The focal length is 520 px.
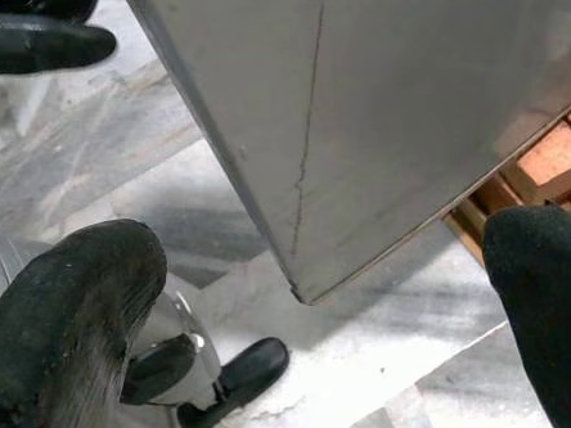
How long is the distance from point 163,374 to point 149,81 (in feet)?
2.880

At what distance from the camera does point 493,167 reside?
0.629 meters

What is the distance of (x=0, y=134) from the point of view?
124.4cm

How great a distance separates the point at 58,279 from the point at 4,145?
1327mm

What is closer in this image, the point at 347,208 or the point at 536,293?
the point at 536,293

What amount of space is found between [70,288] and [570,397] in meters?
0.074

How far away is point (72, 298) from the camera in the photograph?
6.9 centimetres

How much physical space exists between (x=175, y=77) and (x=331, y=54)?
0.107 metres

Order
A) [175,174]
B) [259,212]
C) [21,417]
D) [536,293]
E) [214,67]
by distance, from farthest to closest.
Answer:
[175,174], [259,212], [214,67], [536,293], [21,417]

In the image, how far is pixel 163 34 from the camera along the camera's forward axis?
0.882 feet

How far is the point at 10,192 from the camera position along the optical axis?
3.730 feet

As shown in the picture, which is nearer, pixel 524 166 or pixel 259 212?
pixel 259 212

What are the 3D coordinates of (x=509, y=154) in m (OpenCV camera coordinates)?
(0.278, -0.074, 0.637)

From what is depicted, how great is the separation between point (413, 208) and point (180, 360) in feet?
0.970

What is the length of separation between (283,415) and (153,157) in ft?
1.934

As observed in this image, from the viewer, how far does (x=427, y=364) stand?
2.465 ft

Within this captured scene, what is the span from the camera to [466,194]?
2.076 ft

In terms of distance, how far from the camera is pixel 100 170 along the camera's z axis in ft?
3.611

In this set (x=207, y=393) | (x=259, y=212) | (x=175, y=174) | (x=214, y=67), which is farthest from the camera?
(x=175, y=174)

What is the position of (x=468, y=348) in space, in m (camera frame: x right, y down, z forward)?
(0.263, 0.194, 0.747)

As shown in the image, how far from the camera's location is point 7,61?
231 mm

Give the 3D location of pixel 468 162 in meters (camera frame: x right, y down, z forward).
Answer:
(0.207, -0.059, 0.584)

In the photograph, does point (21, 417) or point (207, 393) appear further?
point (207, 393)
